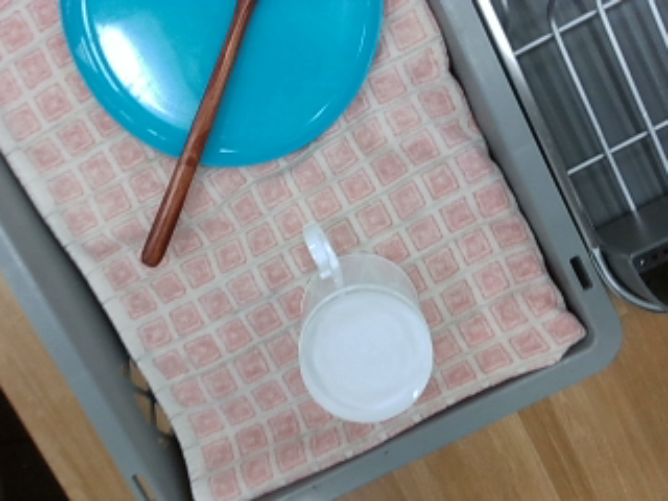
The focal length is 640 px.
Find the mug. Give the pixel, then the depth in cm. column 366, row 345, 31cm
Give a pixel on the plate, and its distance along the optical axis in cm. column 266, row 84, 36cm
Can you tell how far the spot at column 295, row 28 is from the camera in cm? 36cm.
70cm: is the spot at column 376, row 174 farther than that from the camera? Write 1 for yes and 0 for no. 0
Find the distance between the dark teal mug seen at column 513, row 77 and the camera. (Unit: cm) Not found.
